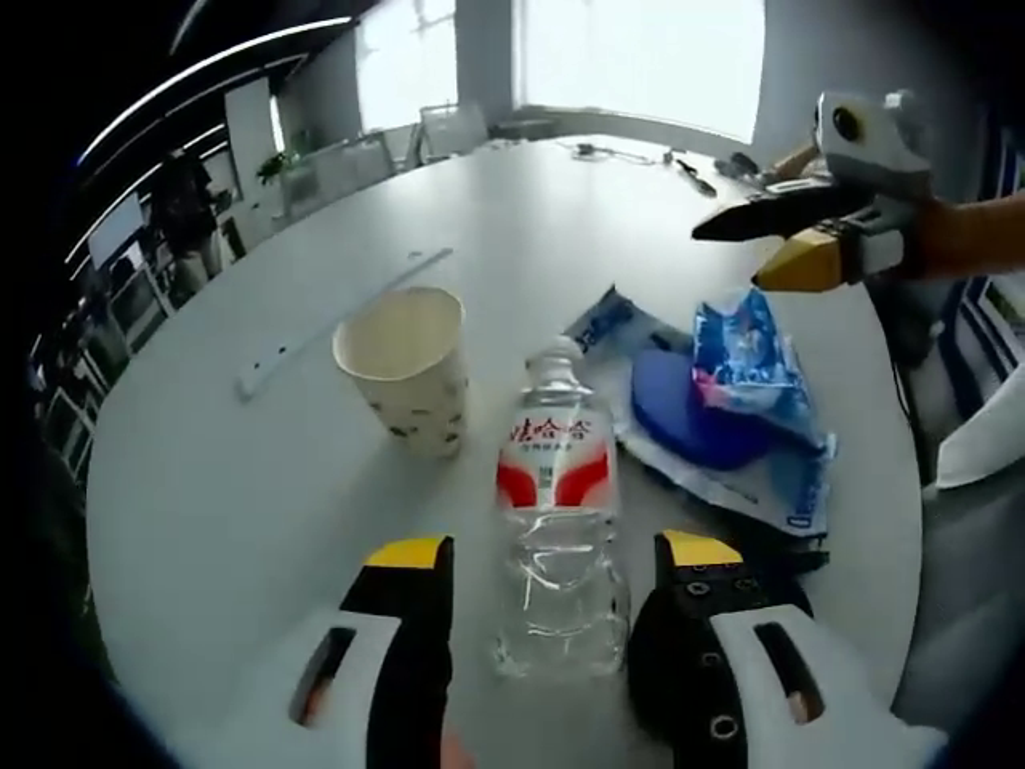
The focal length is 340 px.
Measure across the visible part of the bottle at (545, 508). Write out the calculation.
True size ≈ 4.5 cm
Edge pixels: (498, 508), (617, 509)
Apparent size = √((617 − 498)² + (509 − 508)²) = 119 px
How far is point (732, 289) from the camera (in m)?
0.327
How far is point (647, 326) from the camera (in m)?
0.248
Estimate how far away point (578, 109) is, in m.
1.704
